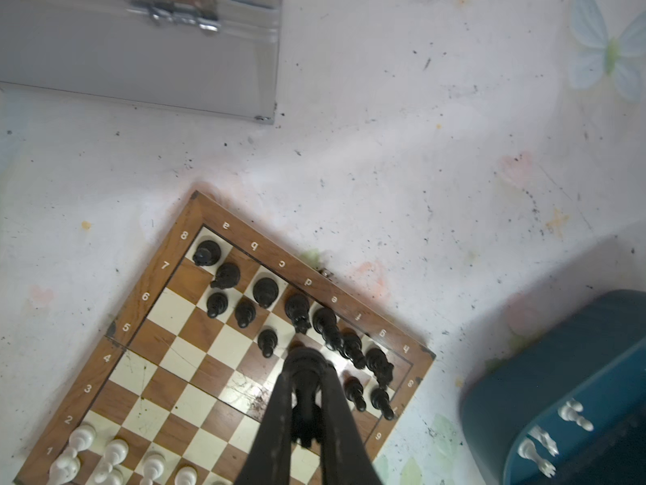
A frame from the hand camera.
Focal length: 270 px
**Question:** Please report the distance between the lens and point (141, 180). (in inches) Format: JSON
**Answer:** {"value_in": 7.9}

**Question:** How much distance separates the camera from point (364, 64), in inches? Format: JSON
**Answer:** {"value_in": 8.9}

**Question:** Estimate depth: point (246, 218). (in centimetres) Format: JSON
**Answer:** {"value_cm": 21.9}

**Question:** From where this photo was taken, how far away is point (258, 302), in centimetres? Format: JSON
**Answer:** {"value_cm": 20.6}

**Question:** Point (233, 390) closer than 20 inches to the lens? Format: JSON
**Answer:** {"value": true}

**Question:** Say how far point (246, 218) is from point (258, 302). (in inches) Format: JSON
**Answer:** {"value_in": 2.5}

